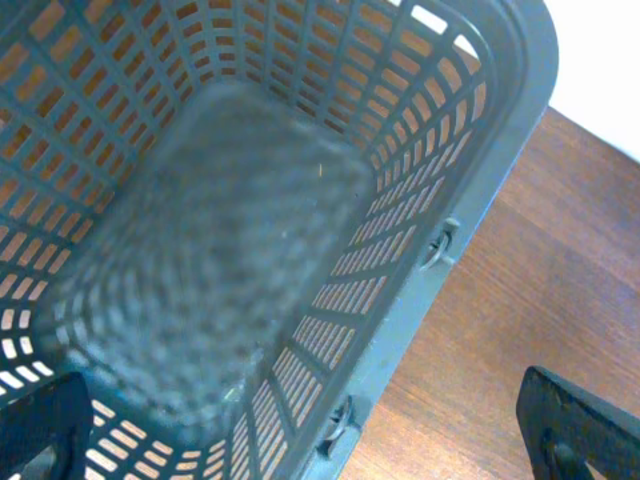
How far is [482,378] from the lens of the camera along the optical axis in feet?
1.613

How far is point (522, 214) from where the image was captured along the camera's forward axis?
533mm

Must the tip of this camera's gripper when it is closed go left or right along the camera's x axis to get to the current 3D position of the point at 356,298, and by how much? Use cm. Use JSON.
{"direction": "right", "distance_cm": 2.7}

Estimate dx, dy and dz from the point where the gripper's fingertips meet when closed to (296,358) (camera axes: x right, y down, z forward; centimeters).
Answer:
(-1.6, 6.2, 25.9)

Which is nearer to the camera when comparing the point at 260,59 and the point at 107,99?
the point at 107,99

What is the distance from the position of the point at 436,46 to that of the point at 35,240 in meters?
0.376

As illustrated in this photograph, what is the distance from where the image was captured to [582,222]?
21.22 inches

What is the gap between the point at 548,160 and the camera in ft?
1.805

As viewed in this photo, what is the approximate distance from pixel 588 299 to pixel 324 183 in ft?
1.132

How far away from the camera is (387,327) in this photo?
0.212m

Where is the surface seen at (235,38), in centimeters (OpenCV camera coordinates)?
(-8.5, -20.2, 43.0)

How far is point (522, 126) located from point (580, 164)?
397 mm

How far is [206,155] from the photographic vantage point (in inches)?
19.00

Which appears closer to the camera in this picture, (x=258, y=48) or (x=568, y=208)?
(x=258, y=48)

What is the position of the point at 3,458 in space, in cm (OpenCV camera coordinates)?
(-5.2, 3.6, 6.9)

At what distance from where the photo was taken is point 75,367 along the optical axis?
0.434 meters

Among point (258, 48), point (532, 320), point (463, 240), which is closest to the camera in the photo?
point (463, 240)

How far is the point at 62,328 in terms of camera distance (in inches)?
17.27

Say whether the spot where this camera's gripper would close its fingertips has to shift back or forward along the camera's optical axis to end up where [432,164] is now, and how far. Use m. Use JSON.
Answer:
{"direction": "forward", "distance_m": 0.201}

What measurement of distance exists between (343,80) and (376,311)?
0.836ft

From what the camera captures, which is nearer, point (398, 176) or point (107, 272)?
point (398, 176)

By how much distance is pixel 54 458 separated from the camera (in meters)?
0.083

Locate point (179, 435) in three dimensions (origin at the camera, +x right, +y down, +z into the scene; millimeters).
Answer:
(-142, 198, 431)

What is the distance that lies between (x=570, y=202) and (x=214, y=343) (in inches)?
18.04

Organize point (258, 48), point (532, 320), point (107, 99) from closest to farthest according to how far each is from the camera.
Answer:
point (107, 99) → point (258, 48) → point (532, 320)

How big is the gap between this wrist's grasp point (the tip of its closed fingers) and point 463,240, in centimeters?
14.4

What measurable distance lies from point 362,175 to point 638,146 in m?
0.356
